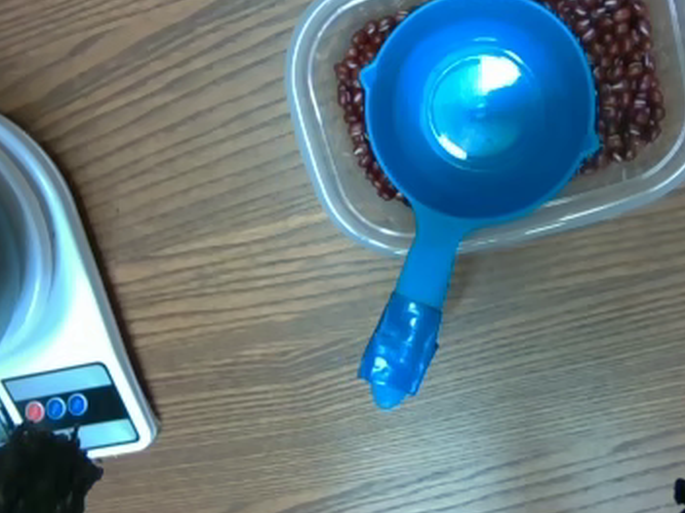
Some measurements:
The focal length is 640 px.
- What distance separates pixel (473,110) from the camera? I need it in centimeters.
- approximately 25.8 cm
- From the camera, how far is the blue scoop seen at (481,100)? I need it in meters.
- approximately 0.256 m
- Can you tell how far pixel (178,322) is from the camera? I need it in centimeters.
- approximately 37.3 cm
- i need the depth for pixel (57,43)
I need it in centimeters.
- approximately 34.2 cm
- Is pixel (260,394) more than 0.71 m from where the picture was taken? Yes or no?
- no
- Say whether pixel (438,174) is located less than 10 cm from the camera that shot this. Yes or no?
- no
